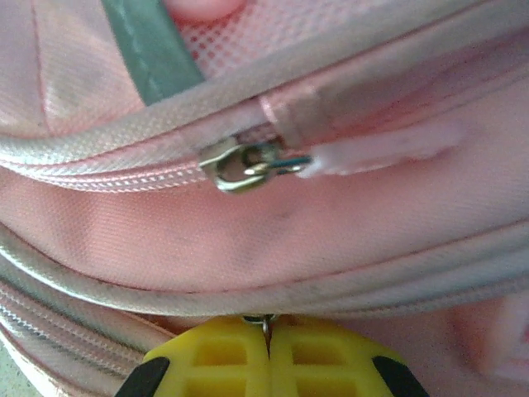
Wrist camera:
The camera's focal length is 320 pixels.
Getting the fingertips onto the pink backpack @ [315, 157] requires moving 0.8 centimeters to the right, 5.2 centimeters up and 0.9 centimeters back.
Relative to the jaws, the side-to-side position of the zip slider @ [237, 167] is 0.7 centimeters to the left.
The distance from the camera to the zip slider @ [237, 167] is 6.1 centimeters.
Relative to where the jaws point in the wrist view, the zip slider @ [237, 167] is 5.1 centimeters up.
